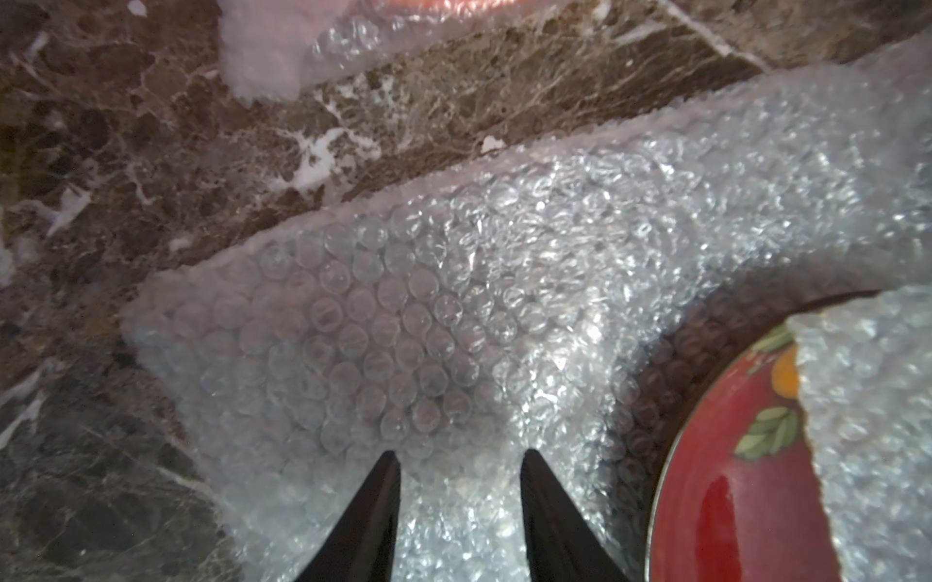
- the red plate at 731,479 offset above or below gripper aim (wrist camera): Down 27 millimetres.
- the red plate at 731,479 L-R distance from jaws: Right 100 millimetres.
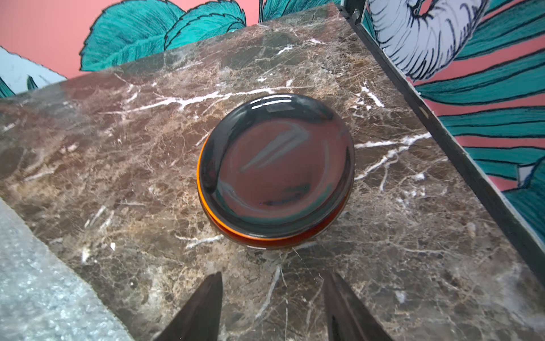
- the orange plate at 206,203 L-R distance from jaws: Left 58 millimetres.
